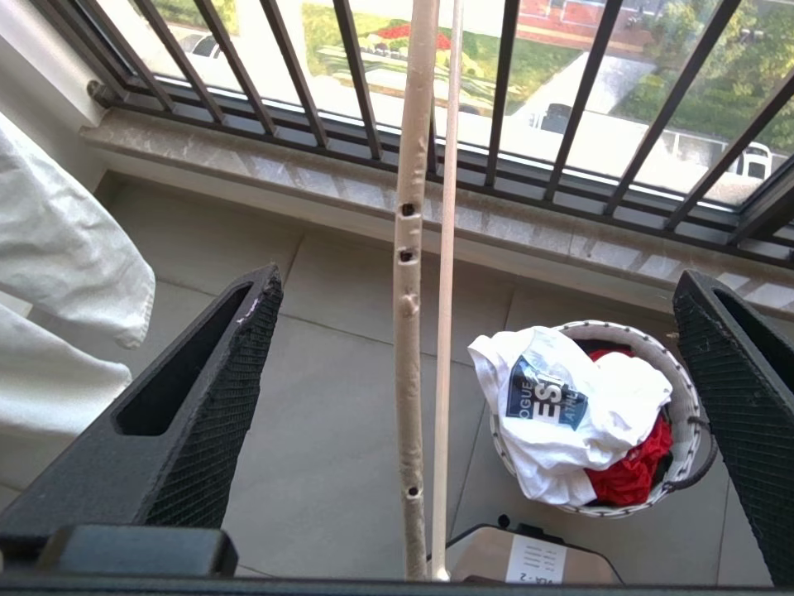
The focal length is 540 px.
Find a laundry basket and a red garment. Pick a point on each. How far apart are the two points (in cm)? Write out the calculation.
Laundry basket: pixel (690, 425), depth ≈ 96.9 cm
Red garment: pixel (624, 481), depth ≈ 92.6 cm
Gap in the image plane ≈ 16.0 cm
Depth gap = 96.9 - 92.6 = 4.3 cm
Distance = √(gap in the image plane² + depth gap²) = √(16.0² + 4.3²) = 16.6 cm
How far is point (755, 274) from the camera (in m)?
1.095
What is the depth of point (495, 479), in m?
1.268
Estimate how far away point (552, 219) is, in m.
1.147
